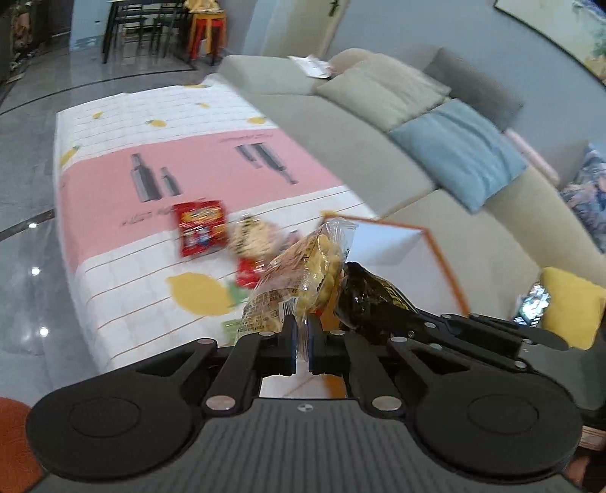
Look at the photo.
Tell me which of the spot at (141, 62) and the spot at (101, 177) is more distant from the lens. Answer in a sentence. In terms of distance to the camera, between the spot at (141, 62) and the spot at (101, 177) the larger belongs to the spot at (141, 62).
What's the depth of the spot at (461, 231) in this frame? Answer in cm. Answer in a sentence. The estimated depth of the spot at (461, 231) from the camera is 73.9 cm.
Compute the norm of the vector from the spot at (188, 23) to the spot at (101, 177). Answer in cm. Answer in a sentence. In the real scene, the spot at (188, 23) and the spot at (101, 177) are separated by 279.9 cm, point to point.
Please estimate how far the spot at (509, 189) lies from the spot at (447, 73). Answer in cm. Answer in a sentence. The spot at (509, 189) and the spot at (447, 73) are 62.0 cm apart.
